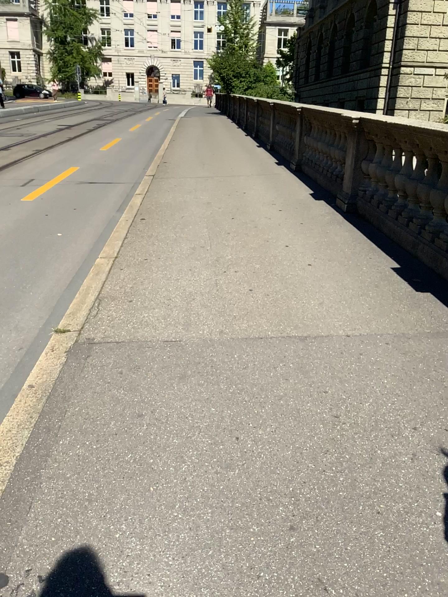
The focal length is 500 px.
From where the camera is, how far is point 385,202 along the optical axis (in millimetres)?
4926

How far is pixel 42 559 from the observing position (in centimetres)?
155

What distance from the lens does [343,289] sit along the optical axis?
3576mm

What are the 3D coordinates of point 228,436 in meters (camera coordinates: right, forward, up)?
(0.02, 2.09, -0.59)

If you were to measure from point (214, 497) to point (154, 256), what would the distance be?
2640 millimetres

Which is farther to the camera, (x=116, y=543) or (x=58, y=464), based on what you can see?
(x=58, y=464)

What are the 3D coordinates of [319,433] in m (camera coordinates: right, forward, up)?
(0.40, 2.10, -0.58)

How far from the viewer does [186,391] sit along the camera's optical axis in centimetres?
239

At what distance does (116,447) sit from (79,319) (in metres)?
1.28

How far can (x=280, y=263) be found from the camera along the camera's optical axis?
4031mm

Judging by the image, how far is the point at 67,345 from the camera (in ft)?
9.27

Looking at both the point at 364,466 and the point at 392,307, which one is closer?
the point at 364,466

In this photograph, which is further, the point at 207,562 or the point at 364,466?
the point at 364,466

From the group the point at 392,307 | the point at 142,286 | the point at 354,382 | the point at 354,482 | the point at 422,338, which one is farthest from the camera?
the point at 142,286

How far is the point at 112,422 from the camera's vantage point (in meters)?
2.17

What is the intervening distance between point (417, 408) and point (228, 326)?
120 centimetres

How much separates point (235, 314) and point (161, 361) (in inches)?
28.2

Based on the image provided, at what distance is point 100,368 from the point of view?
2584mm

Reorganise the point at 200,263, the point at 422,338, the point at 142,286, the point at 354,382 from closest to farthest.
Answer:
the point at 354,382
the point at 422,338
the point at 142,286
the point at 200,263

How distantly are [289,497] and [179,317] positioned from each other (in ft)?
5.19

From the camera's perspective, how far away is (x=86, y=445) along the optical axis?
2.03 m

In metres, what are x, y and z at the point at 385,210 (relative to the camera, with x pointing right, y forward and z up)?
(1.57, 4.89, 0.85)

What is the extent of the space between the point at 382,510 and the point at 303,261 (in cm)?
259
